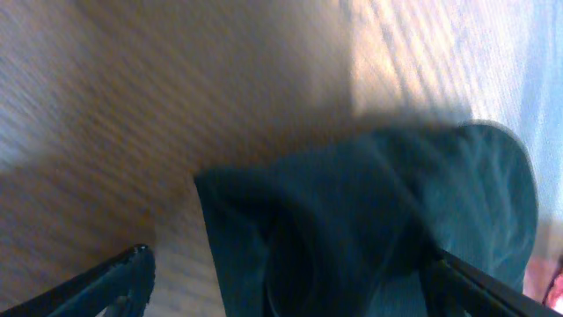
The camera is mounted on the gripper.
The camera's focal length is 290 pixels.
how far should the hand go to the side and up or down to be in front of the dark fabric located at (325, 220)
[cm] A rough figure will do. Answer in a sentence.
For a straight-on approach to the dark fabric, shift the end effector 2cm right and 0cm up.
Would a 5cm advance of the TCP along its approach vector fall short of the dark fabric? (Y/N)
N
